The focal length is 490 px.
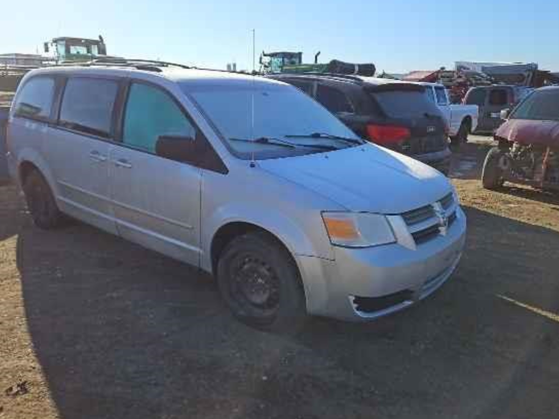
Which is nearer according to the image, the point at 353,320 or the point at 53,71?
the point at 353,320

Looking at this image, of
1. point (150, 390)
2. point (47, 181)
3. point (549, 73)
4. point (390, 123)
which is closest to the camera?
point (150, 390)

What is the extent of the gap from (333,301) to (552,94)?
6.90 m

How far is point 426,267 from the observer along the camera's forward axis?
3154 millimetres

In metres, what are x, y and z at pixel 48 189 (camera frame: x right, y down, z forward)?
(-2.36, -0.21, 5.14)

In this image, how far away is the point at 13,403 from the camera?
2.72 metres

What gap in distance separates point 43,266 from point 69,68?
1957 millimetres

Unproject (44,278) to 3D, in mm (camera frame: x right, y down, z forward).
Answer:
(-1989, 585, 4259)

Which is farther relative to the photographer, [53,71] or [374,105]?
[374,105]

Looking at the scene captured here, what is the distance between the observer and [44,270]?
14.6 ft

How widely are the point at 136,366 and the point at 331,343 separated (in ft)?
4.11

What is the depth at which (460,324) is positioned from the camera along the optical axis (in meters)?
3.61

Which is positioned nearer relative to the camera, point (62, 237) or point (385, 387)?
point (385, 387)

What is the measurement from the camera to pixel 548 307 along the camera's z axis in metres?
3.90

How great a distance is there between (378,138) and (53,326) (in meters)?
4.10

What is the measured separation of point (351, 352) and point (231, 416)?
0.97 m

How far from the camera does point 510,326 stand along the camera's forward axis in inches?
142

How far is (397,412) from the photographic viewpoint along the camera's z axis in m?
2.66

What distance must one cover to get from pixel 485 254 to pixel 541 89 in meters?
4.57

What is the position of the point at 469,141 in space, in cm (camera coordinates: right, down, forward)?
(639, -229, 1635)

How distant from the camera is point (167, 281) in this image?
4260 millimetres

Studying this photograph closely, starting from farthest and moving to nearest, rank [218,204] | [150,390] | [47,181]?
1. [47,181]
2. [218,204]
3. [150,390]

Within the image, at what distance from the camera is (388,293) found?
119 inches
